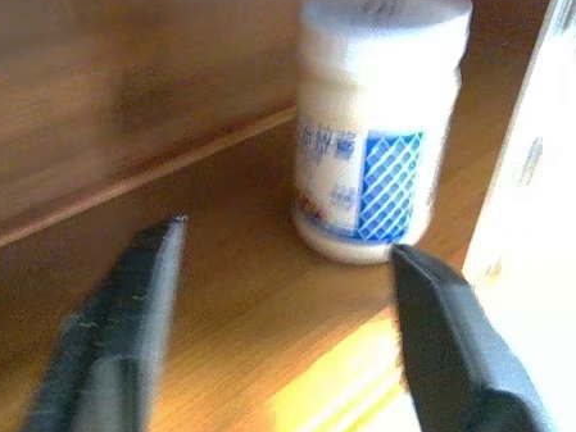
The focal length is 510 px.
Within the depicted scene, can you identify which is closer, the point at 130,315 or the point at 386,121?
the point at 130,315

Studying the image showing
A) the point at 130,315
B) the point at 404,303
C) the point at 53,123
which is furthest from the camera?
the point at 53,123

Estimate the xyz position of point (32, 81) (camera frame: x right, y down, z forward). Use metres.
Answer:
(-0.121, -0.064, 0.230)

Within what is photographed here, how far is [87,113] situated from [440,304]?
0.22 m

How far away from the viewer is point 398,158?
0.655 feet

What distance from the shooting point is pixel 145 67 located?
26.8cm

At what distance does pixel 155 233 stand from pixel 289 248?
0.470 feet

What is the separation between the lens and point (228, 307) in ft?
0.71

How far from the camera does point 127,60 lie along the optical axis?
25.9 centimetres

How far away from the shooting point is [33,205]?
0.26 m

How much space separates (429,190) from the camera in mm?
219

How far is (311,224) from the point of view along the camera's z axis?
234mm

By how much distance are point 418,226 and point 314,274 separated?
0.166 ft

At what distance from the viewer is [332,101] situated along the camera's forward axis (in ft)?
0.63

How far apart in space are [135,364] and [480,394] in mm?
52

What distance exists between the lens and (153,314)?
8.2 cm

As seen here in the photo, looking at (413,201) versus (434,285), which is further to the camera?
(413,201)

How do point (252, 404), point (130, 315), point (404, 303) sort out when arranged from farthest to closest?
point (252, 404) > point (404, 303) > point (130, 315)

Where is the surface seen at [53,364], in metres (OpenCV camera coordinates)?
(-0.033, 0.021, 0.069)

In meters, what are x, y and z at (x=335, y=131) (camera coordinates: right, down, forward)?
(0.018, -0.033, 0.199)

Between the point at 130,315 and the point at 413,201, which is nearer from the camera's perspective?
the point at 130,315

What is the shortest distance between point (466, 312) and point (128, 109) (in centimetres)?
23.0

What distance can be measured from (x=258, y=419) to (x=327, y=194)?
9.5 cm
